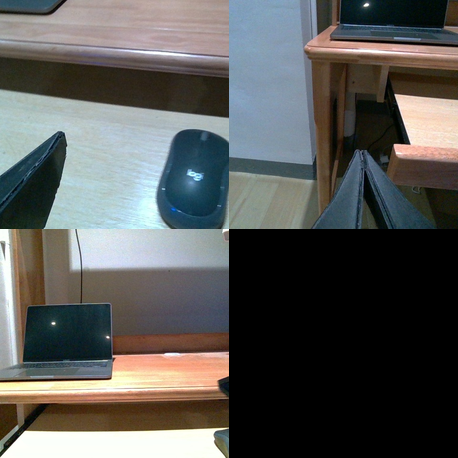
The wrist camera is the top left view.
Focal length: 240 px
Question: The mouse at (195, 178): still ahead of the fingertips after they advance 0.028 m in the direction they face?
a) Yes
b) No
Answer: a)

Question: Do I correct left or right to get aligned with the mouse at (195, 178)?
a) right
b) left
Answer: a)

